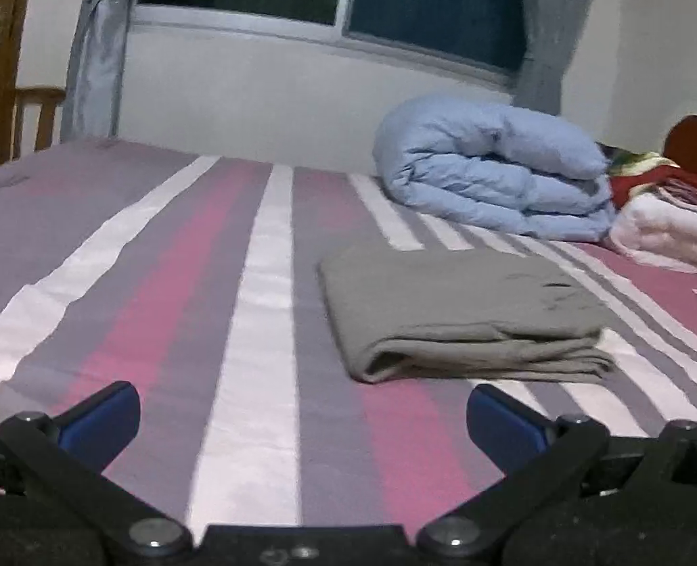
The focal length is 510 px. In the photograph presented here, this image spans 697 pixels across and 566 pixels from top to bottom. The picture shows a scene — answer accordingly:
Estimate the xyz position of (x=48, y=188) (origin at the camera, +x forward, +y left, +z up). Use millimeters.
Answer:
(733, 501, 158)

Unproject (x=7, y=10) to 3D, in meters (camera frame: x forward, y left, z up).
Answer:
(1.355, 1.244, 1.016)

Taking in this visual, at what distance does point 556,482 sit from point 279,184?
1020mm

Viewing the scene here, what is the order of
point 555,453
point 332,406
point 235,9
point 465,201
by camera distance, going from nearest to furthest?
point 555,453, point 332,406, point 465,201, point 235,9

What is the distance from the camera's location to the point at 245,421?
31.0 centimetres

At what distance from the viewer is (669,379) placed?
47.7 cm

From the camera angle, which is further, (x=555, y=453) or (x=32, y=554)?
(x=555, y=453)

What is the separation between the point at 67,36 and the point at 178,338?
1.66m

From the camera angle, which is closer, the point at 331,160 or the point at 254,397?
the point at 254,397

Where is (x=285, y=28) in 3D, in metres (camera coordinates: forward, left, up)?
(1.675, 0.215, 0.932)

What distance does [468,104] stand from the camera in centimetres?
101.6

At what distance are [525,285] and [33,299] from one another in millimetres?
500

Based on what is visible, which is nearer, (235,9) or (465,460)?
(465,460)

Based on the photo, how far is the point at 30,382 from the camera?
0.29 metres

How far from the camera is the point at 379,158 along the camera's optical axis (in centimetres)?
124.2

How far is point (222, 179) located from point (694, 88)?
5.341ft

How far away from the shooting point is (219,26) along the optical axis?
5.341 ft

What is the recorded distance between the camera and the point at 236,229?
710 millimetres

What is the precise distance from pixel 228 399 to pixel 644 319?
2.040ft

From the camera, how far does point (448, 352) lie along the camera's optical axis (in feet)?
1.29

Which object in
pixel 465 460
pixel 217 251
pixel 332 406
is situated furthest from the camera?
pixel 217 251

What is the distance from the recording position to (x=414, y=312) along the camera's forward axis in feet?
1.40

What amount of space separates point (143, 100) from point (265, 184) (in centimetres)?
92.7
